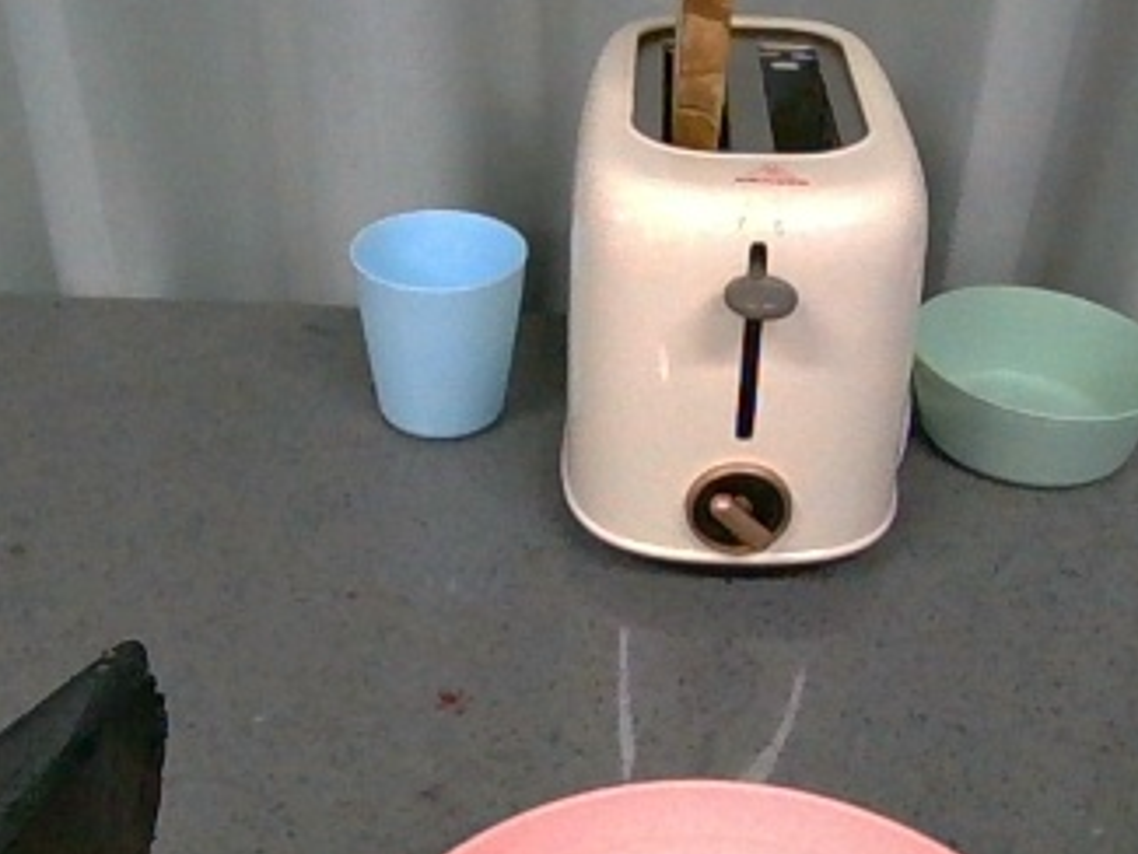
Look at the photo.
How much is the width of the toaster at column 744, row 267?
~12.5 cm

